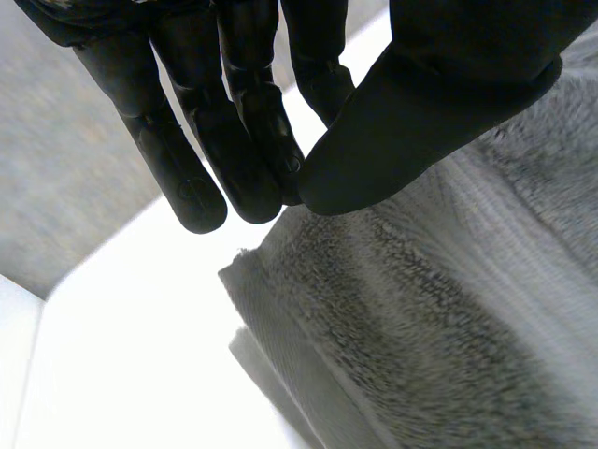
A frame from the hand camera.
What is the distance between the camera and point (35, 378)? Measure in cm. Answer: 44.9cm
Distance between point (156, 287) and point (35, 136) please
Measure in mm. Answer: 318mm
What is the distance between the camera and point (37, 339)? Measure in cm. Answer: 52.0cm
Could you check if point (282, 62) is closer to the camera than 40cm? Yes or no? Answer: no
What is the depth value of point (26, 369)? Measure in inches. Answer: 18.3in
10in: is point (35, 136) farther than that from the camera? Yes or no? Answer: yes
